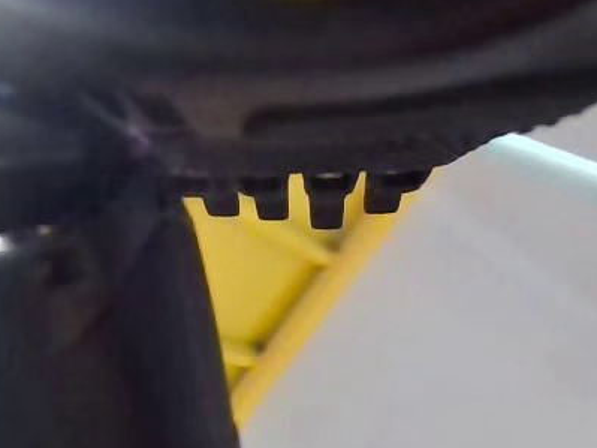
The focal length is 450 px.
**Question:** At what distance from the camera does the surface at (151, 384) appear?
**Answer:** approximately 5.6 centimetres

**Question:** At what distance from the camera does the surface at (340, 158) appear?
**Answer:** approximately 6.9 centimetres

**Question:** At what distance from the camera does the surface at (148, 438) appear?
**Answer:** approximately 5.6 centimetres

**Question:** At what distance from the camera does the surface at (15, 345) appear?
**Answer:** approximately 4.7 centimetres

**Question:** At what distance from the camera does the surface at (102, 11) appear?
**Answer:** approximately 4.7 centimetres

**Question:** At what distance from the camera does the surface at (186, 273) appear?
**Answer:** approximately 6.1 centimetres

